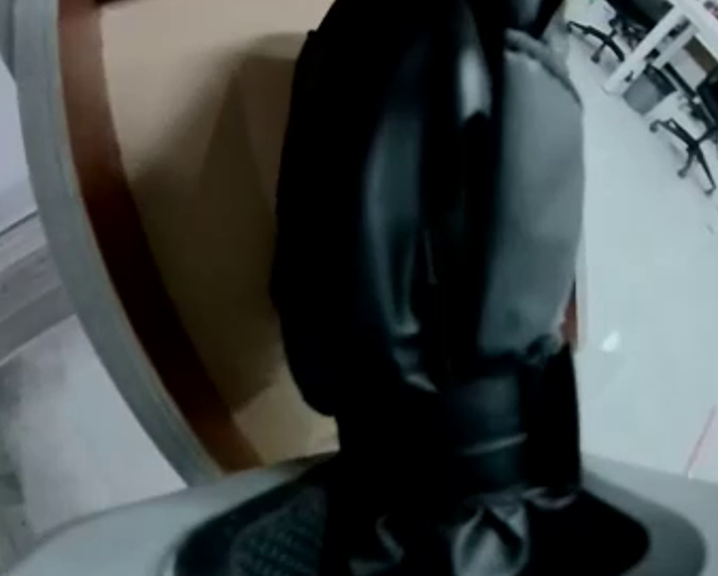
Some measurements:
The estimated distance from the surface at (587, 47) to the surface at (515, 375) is 306.6 centimetres.
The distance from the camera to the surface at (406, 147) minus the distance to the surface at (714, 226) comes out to -126.0 centimetres.
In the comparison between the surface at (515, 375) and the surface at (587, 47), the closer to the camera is the surface at (515, 375).
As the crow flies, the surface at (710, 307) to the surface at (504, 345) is 201.7 centimetres.
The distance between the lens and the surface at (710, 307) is 105.1 centimetres.
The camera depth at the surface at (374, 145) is 7.2 centimetres.
